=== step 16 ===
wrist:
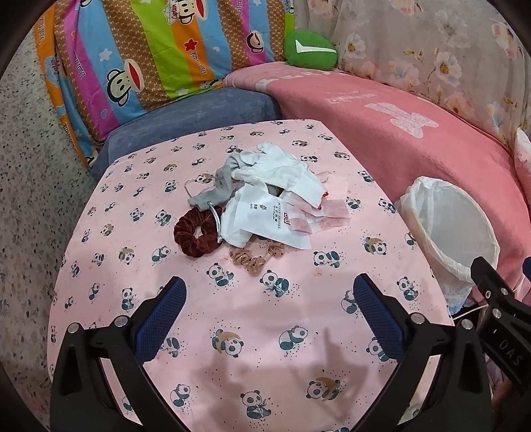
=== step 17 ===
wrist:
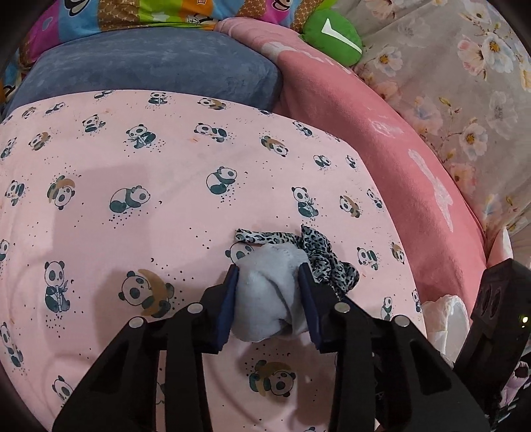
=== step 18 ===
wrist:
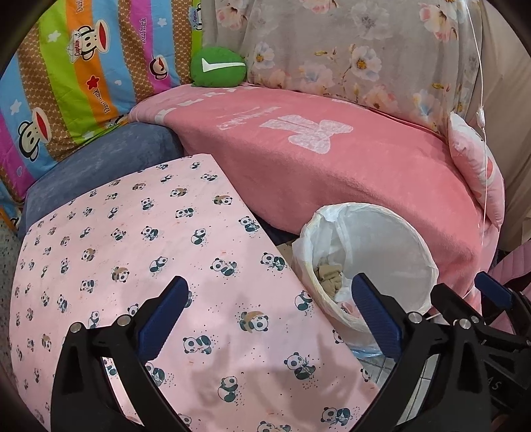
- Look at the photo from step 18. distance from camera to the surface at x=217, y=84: 98.4 cm.
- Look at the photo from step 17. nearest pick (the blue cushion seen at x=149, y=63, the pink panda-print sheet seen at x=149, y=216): The pink panda-print sheet.
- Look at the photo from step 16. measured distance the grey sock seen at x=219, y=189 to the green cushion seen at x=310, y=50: 118.7 cm.
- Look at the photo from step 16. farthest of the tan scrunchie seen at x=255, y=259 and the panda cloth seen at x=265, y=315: The tan scrunchie.
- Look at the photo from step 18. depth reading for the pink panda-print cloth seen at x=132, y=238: 29.1 cm.
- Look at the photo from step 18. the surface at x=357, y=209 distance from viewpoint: 35.9 cm.
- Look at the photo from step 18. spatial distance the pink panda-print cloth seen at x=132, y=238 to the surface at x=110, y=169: 42.7 cm.
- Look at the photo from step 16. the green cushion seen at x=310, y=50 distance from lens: 91.8 cm.
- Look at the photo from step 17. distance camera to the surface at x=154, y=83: 27.0 cm.
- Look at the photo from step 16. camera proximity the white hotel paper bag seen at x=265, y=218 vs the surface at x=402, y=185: The white hotel paper bag seen at x=265, y=218.
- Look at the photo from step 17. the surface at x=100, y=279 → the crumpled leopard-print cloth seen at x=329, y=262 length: 16.4 cm.
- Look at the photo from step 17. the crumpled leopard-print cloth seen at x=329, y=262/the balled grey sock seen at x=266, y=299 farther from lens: The crumpled leopard-print cloth.
